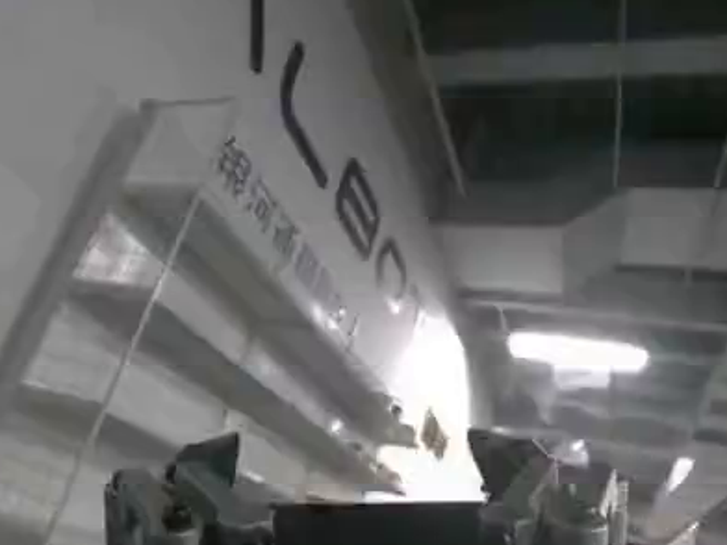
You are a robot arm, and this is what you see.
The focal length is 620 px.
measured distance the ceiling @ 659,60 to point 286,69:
183 centimeters
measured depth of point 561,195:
404 centimeters
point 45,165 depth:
152 centimeters
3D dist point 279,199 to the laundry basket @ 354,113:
can't see any laundry basket
